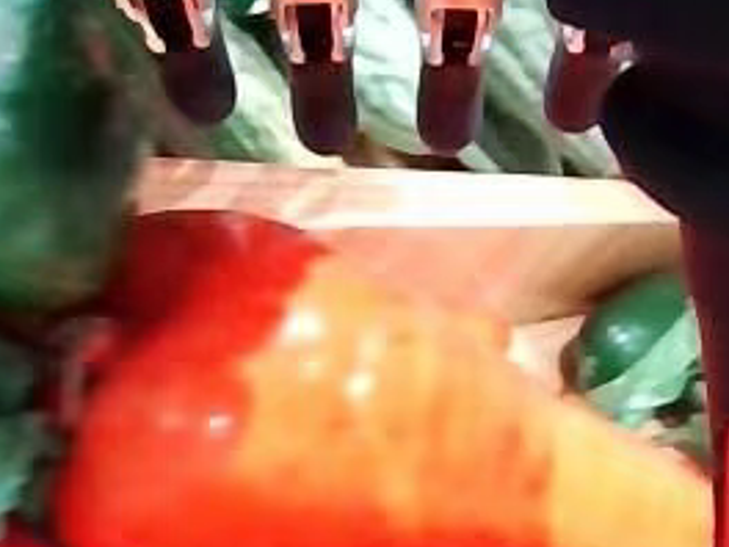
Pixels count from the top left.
**Depth of the spot at x=89, y=335 from the viewer?**
The spot at x=89, y=335 sits about 9.5 centimeters away.

**How far away does the carrot at x=363, y=457 sit from the point where this was shot?**
9.7 centimeters.

**How far back from the lens is the spot at x=244, y=330?**
Approximately 9.6 centimeters.

**Guess how far the spot at x=390, y=440 is from the lens.**
The spot at x=390, y=440 sits about 10.0 centimeters away.

**What is the depth value of the spot at x=89, y=308?**
9.8 centimeters from the camera.

**If I'm looking through this camera, how far away is the spot at x=335, y=379?**
9.8 centimeters from the camera.

**Say whether the spot at x=327, y=6 is located less than 30 centimeters from the camera that shot this.**
Yes.

**How far is the spot at x=89, y=335 to the carrot at x=363, y=457?**
I'd say 3.4 centimeters.

